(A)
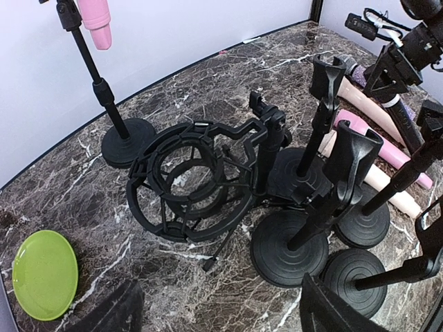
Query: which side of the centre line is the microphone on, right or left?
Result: left
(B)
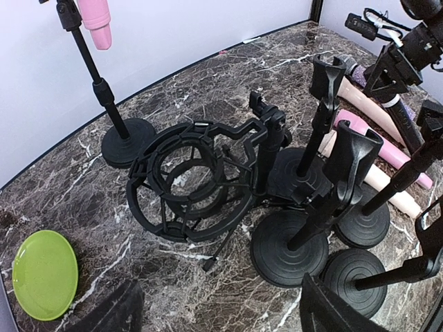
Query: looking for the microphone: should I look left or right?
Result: left
